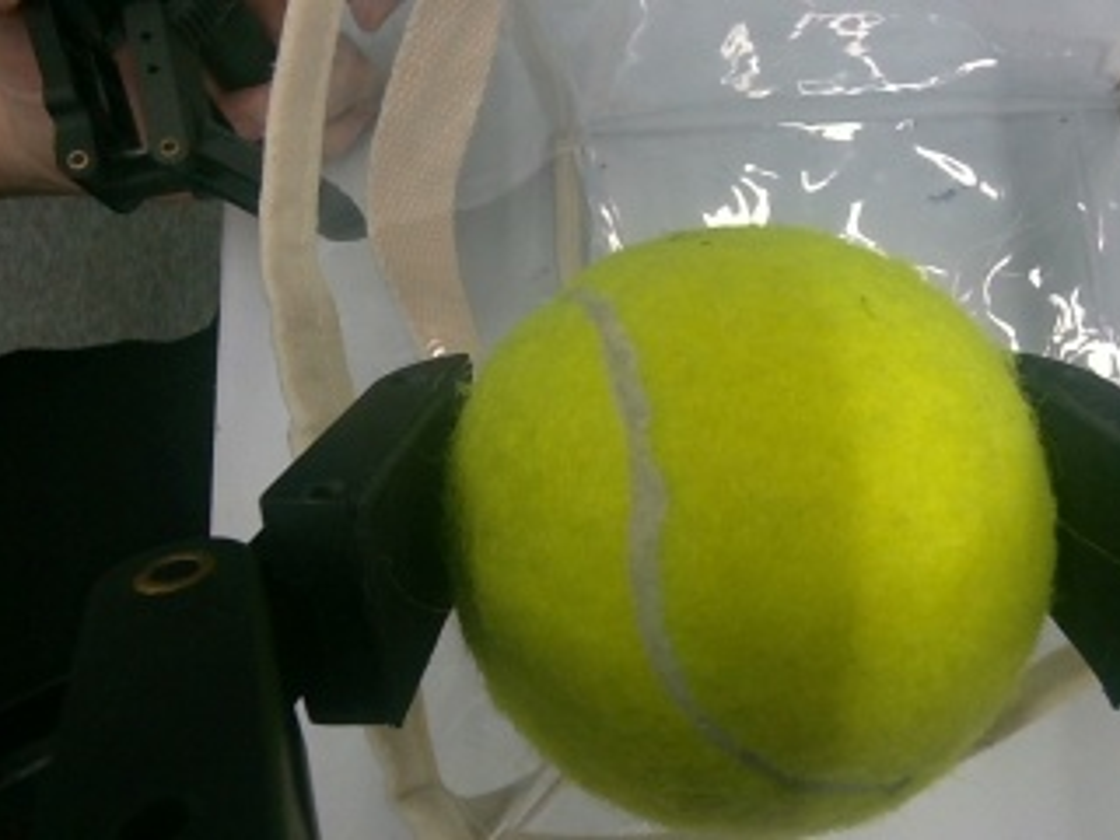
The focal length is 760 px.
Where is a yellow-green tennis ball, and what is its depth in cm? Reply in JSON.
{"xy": [754, 502], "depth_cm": 6.8}
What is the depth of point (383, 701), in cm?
7.6
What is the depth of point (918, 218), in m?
0.311
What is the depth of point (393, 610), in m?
0.076
